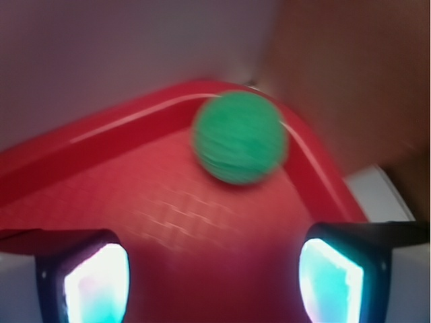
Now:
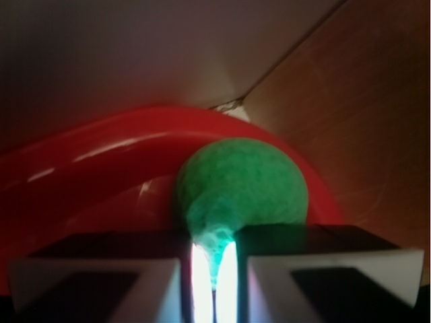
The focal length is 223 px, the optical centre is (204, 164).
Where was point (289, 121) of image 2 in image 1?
[280, 88]
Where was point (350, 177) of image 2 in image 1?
[318, 114]
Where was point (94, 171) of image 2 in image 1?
[158, 117]
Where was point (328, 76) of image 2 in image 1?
[289, 50]
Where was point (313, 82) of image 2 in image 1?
[284, 56]
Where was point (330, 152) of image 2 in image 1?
[304, 100]
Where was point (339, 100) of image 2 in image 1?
[297, 63]
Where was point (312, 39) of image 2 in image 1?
[277, 31]
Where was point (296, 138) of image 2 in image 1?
[286, 99]
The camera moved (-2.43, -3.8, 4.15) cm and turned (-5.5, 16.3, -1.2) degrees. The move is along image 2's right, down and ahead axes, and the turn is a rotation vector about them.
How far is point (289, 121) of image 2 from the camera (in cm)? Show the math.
In image 1: (280, 88)
Lens distortion: small
With the camera's turn undone = (280, 88) rotated by (5.5, -16.3, 1.2) degrees = (217, 69)
Disparity in x = 217 − 289 = -72 px
Pixels from centre = 217 − 204 = 13 px
Depth = (focal length × move right − pixels from centre × move ahead) / disparity = (223 × (-2.43) − 13 × 4.15) / (-72) = (-541.89 − 53.95) / (-72) = -595.84 / (-72) = 8.3 cm
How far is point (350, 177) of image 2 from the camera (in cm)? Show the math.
In image 1: (318, 114)
Lens distortion: too large to triangulate
Estimated depth ≈ 7.1 cm
